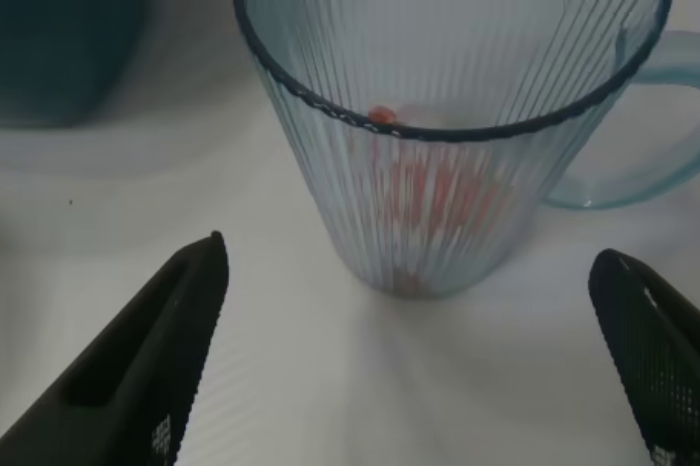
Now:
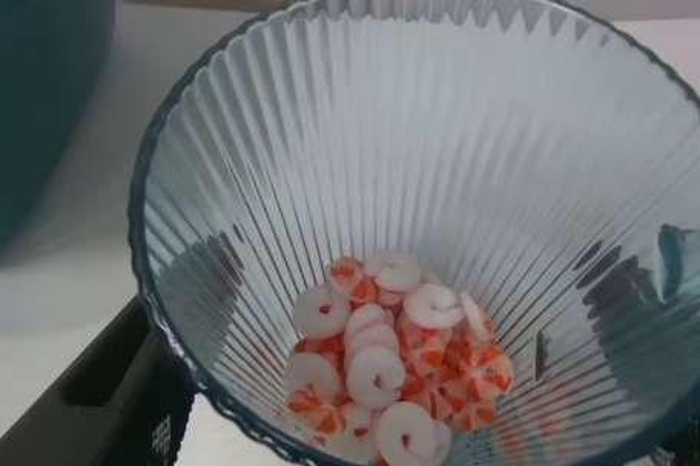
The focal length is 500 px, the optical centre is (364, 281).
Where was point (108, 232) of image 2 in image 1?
[180, 99]
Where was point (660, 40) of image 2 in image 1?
out of view
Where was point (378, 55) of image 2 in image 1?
out of view
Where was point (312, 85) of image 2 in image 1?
out of view
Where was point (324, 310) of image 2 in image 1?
hidden
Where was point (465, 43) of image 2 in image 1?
out of view
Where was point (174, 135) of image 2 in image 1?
out of view
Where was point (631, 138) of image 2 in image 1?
out of view
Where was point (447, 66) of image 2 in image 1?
out of view
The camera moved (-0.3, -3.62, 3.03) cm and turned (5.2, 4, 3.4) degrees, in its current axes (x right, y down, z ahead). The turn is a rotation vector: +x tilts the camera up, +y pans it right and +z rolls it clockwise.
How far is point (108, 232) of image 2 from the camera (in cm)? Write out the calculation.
Same point in image 1: (180, 99)
Lens distortion: small
Corrected for the turn = (180, 99) rotated by (-5.2, -4, -3.4) degrees = (136, 157)
Shift in y = 157 - 232 = -75 px
Pixels from centre = 157 - 281 = -124 px
Depth = (focal length * move down - pixels from centre * move ahead) / shift = (500 * (-3.62) - (-124) * 3.03) / (-75) = (-1810 - (-375.72)) / (-75) = -1434.28 / (-75) = 19.1 cm
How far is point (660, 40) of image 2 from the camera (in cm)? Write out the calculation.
Same point in image 1: out of view, so can't triangulate
Depth by eye ~ 25.0 cm
